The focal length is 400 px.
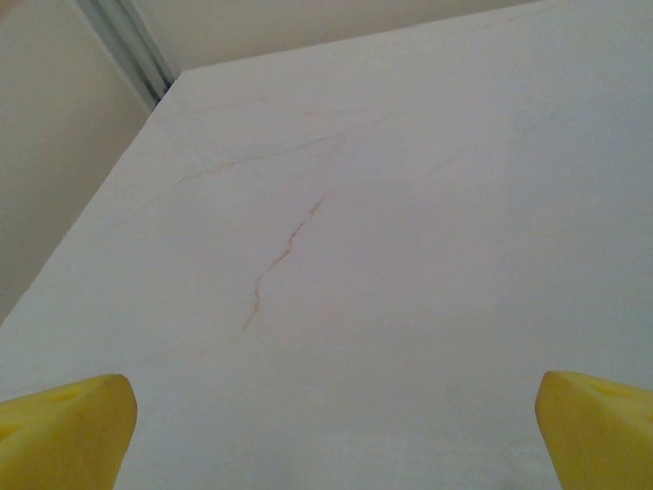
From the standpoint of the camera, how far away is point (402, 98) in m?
0.30

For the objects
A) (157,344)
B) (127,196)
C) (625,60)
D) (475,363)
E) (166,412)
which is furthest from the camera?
(127,196)

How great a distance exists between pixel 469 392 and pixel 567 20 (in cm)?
30.2

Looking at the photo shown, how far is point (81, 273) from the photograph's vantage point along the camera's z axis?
27.4 centimetres

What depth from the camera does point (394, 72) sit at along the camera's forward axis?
0.33 metres

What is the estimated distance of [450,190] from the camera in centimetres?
23.0

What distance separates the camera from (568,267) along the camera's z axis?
181 mm

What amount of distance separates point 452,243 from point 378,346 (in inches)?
2.64

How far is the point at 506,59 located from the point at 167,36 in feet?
1.15

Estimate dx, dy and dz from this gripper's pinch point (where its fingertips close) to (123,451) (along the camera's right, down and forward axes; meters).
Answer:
(-0.048, 0.013, -0.002)

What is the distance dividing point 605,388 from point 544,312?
0.10m

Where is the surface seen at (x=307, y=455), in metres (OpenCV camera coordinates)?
(-0.008, 0.085, 0.161)

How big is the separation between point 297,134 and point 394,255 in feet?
0.47

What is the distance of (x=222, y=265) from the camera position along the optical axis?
241 millimetres

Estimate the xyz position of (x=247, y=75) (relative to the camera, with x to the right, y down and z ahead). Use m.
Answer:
(-0.079, -0.169, 0.398)

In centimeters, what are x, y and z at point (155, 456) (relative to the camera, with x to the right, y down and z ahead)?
(-7.7, 9.5, 17.8)

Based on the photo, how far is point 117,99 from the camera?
430mm

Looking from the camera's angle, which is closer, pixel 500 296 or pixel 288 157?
pixel 500 296

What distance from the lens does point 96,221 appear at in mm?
309

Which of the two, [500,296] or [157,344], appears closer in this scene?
[500,296]

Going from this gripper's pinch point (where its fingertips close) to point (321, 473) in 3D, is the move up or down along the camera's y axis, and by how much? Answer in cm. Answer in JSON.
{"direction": "down", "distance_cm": 5.4}

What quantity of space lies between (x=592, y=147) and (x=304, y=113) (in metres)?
0.20

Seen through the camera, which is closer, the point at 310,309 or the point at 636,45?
the point at 310,309

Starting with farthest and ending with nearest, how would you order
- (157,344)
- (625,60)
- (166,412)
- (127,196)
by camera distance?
(127,196), (625,60), (157,344), (166,412)

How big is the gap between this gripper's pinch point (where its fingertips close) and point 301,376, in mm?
94

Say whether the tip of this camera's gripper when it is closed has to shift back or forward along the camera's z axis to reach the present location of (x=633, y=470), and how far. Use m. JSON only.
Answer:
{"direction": "back", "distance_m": 0.028}

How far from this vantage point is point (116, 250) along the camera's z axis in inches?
10.96
